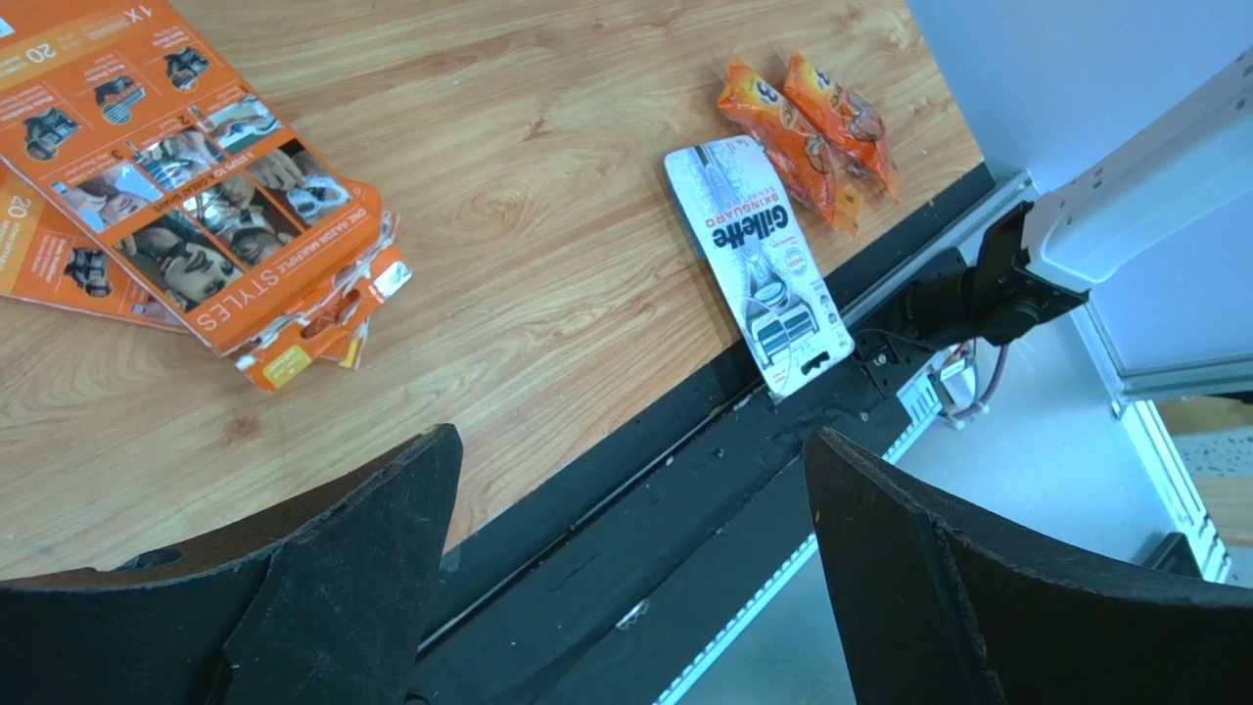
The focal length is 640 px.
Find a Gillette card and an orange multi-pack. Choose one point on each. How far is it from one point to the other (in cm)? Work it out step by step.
Gillette card: at (724, 179), depth ~ 48.5 cm
Orange multi-pack: at (145, 138), depth ~ 28.1 cm
Difference in the image plane ~ 29.0 cm
Depth difference = 48.5 - 28.1 = 20.4 cm
Straight-line distance = sqrt(difference in the image plane**2 + depth difference**2) = sqrt(29.0**2 + 20.4**2) = 35.5 cm
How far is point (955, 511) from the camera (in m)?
0.092
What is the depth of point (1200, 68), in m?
0.600
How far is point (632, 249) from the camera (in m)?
0.459
